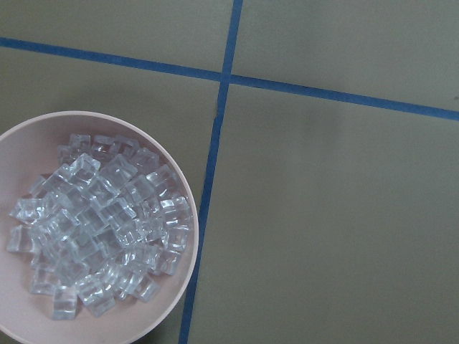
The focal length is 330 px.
With the gripper camera fixed, should the ice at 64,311 be shifted right or left to centre it horizontally? right
The bowl at 29,143 is the goal: which vertical direction on screen gets the ice there? up
Looking at the gripper camera image, is the ice wider than 5 centimetres? no
